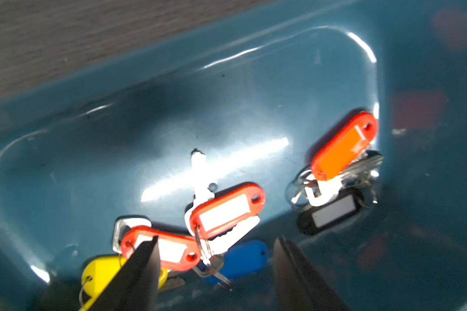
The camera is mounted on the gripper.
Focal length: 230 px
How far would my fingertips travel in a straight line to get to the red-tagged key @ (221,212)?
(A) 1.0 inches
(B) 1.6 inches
(B) 1.6 inches
